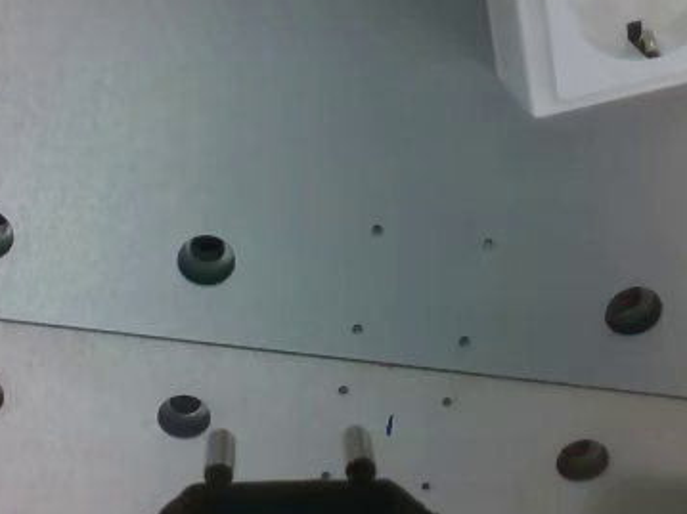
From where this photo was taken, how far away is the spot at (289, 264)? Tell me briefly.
Roughly 371 mm.
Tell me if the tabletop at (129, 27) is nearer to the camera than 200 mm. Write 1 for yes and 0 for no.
0
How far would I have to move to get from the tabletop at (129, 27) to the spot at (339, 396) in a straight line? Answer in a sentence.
I get 143 mm.
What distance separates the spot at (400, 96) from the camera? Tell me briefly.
349 mm, roughly.
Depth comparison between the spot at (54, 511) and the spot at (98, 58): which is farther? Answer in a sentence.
The spot at (54, 511) is further.
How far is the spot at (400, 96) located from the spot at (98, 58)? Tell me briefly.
roughly 90 mm
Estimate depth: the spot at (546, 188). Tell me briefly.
365 mm.
